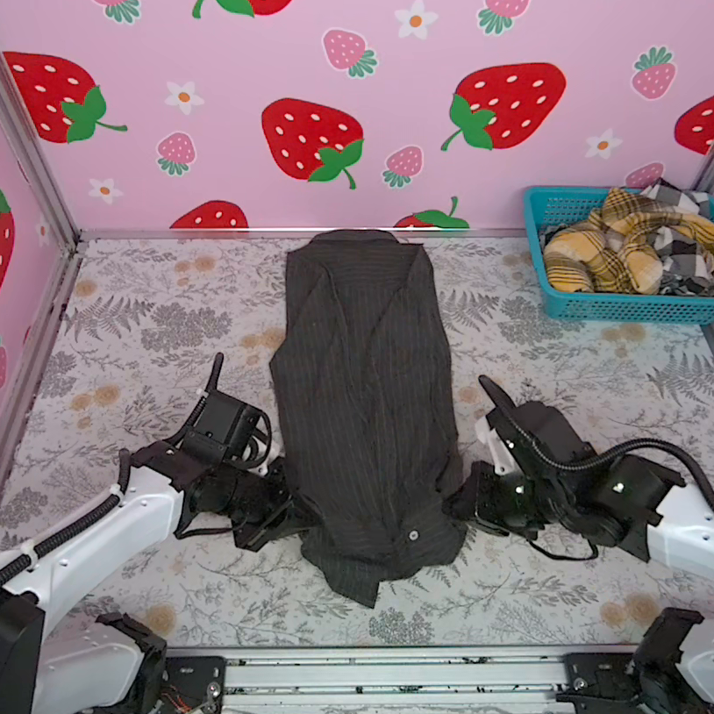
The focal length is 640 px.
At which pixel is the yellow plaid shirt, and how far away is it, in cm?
(661, 236), 107.3 cm
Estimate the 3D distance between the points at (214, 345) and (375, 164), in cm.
43.0
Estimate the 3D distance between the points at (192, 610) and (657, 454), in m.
0.692
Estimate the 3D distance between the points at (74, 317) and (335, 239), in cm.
48.0
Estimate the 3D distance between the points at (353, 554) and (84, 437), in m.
0.441
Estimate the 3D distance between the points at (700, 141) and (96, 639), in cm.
116.1
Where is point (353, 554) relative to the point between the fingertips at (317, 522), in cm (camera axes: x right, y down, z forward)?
4.6, 5.3, 2.8
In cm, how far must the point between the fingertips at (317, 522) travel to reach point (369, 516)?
8.9
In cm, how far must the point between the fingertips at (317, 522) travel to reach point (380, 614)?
14.0
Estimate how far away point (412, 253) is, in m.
1.179
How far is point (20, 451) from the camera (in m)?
0.966
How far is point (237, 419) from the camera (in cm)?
70.4
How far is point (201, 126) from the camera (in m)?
1.089
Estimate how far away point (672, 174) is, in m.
1.177
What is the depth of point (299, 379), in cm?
102.0
